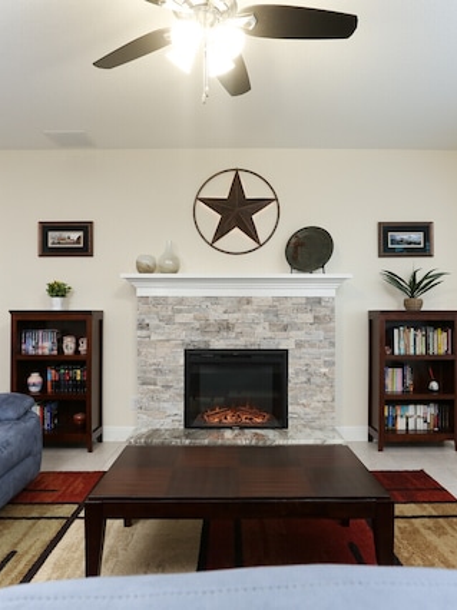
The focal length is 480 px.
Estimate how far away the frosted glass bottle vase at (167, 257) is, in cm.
429.5
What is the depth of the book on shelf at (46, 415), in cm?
427.3
